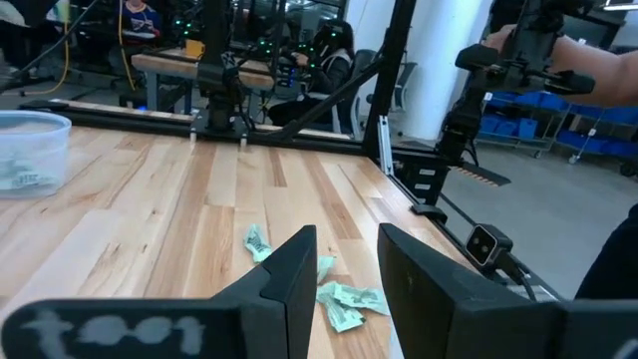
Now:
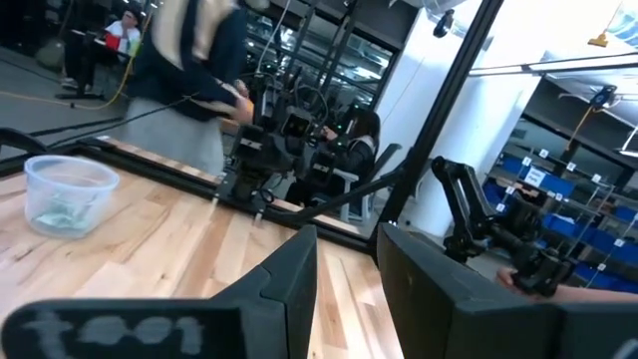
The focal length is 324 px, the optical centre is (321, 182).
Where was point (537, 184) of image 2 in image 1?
hidden
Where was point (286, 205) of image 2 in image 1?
[270, 128]
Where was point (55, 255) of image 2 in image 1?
[27, 215]
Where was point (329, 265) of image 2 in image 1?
[328, 172]
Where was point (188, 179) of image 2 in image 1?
[160, 122]
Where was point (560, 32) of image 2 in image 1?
out of view
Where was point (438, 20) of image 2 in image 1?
out of view
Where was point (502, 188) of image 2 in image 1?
hidden
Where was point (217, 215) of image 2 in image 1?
[199, 149]
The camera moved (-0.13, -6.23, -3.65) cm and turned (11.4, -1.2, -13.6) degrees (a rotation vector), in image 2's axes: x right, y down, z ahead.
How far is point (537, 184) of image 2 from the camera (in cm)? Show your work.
Same point in image 1: hidden, so can't triangulate
Depth ≈ 443.7 cm
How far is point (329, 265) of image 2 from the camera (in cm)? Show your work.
Same point in image 1: (328, 172)
Lens distortion: small
Without the rotation = (328, 172) rotated by (-11.4, 1.2, 13.6) degrees = (329, 239)
Shift in y = 239 − 265 = -26 px
Pixels from centre = 239 − 182 = 57 px
Depth = (focal length × move down − pixels from centre × move ahead) ÷ shift = (324 × (-6.23) − 57 × (-3.65)) ÷ (-26) = (-2018.52 − (-208.05)) ÷ (-26) = -1810.47 ÷ (-26) = 69.6 cm
